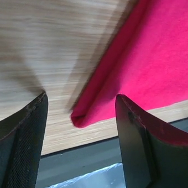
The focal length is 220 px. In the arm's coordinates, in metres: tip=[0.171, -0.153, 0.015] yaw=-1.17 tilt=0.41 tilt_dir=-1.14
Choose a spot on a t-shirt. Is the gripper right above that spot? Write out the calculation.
T-shirt: pixel (186, 30)
Spot straight below the gripper: (76, 86)
Error right in the picture ≈ 0.074 m
Error up in the picture ≈ 0.035 m
Picture right, in the arm's axes = (cos(yaw), sin(yaw)) = (cos(-1.17), sin(-1.17)) = (0.390, -0.921)
Picture up, in the arm's axes = (-sin(yaw), cos(yaw)) = (0.921, 0.390)
Move = error right × picture right + error up × picture up = 0.074 × (0.390, -0.921) + 0.035 × (0.921, 0.390) = (0.061, -0.055) m
New position = tip + move = (0.171, -0.153) + (0.061, -0.055) = (0.232, -0.208) m
Length of the move = √(0.061² + (-0.055)²) = 0.082 m
Lined up (within 0.02 m)? 0.082 ≥ 0.02, so no
